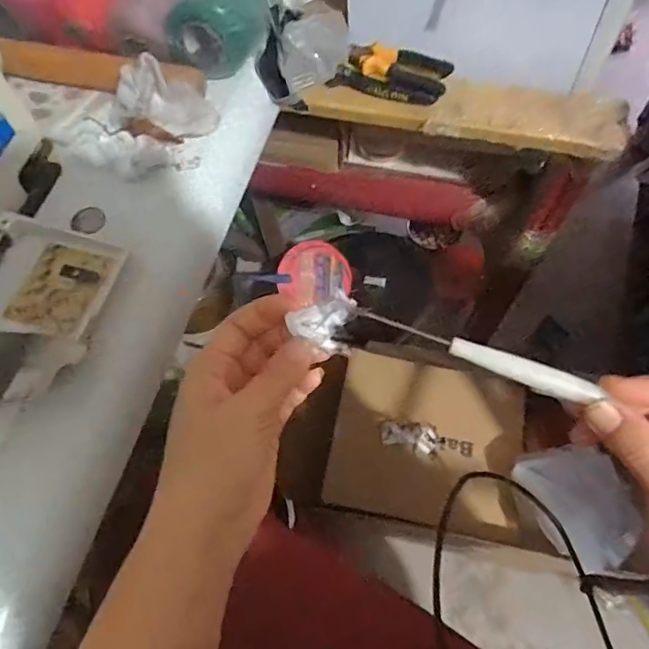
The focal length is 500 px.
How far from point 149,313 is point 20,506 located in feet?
0.464

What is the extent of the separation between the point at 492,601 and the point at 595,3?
2.879ft

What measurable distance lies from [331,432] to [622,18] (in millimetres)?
553

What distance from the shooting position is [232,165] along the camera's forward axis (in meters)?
0.404

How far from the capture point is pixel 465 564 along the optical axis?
0.867 m

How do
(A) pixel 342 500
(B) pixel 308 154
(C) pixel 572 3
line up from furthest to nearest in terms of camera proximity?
(B) pixel 308 154
(A) pixel 342 500
(C) pixel 572 3

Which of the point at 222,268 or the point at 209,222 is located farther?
the point at 222,268

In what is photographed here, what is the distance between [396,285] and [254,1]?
0.834 m

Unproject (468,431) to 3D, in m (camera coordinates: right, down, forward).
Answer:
(0.188, 0.140, 0.656)

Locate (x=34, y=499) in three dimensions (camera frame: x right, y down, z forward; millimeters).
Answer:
(-173, 104, 300)

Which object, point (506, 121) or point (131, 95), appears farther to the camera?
point (506, 121)

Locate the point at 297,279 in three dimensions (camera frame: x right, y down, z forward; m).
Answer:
(-0.056, -0.094, 1.040)

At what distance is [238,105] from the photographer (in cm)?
41.5

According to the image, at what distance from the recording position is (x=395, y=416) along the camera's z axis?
2.153ft

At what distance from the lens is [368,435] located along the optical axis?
2.158 feet

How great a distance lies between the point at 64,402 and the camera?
0.318 metres

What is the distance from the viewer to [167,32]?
39.2 cm

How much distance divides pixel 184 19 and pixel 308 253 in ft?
2.113

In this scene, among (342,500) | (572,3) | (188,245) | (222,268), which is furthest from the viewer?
(222,268)

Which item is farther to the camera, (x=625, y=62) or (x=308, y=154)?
(x=625, y=62)

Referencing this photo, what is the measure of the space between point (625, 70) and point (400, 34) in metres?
1.012

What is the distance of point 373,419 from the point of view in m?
0.660

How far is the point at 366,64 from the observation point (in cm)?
53.5
